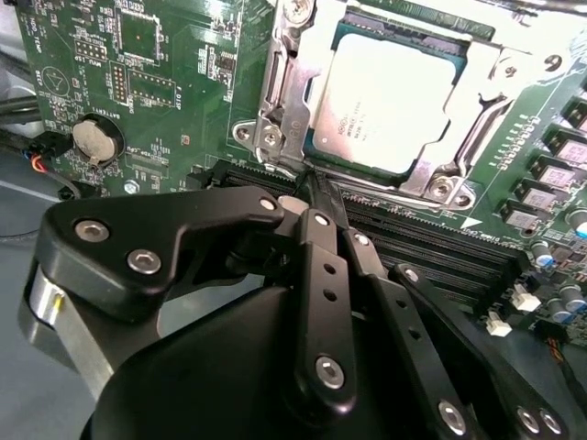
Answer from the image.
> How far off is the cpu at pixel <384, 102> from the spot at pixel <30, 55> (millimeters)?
147 millimeters.
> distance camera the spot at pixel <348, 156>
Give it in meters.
0.140 meters.
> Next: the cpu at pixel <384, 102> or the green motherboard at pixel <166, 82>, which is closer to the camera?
The cpu.
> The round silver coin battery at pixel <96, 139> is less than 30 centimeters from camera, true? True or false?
True.
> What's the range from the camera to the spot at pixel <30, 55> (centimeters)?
15.1 centimeters.
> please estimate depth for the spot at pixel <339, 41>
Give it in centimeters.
11.7 centimeters.
